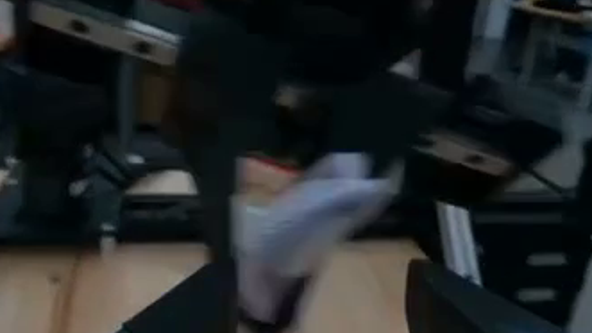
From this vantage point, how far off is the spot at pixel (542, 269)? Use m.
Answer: 0.641 metres.
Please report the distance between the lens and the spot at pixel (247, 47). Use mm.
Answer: 168 millimetres.
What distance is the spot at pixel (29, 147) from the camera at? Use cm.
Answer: 49.8 centimetres.
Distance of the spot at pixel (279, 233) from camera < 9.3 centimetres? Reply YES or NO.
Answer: NO.
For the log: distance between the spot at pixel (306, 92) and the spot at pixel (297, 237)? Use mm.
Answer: 54 millimetres.
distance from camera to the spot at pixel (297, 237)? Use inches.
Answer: 6.0 inches.
